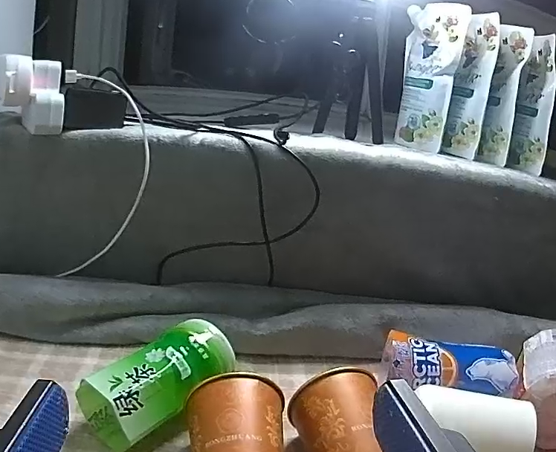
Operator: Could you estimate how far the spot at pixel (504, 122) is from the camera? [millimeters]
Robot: 610
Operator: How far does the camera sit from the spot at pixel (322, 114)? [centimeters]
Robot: 52.8
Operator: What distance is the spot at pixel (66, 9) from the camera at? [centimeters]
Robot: 92.0
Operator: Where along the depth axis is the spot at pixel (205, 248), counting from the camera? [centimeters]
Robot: 43.5
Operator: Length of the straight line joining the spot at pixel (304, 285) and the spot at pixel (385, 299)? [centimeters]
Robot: 9.1
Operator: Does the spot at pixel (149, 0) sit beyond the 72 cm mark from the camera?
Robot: Yep
